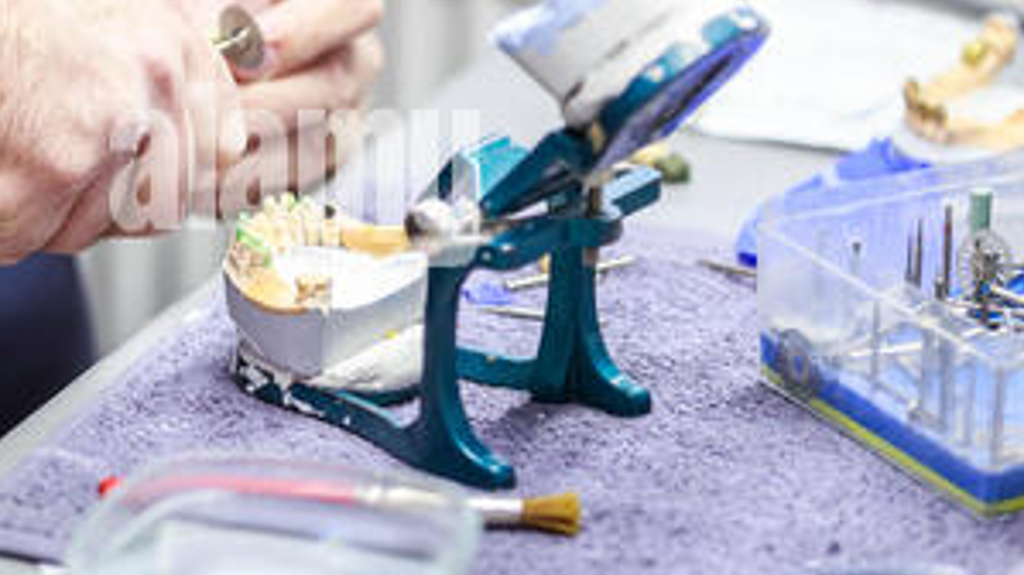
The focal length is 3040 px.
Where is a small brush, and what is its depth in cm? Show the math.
Location: (395, 501)
Edges: (104, 480), (580, 515)
Span in the image = √((580 − 104)² + (515 − 480)²) = 477 px
Physical span ≈ 13.7 cm
Depth = focal length × physical span ÷ span in the image = 3040 × 13.7 ÷ 477 = 87.3 cm
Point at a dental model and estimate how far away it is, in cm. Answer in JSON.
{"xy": [501, 213], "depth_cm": 89.7}
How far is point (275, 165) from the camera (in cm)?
111.4
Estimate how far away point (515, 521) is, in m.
0.876
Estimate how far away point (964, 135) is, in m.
1.093
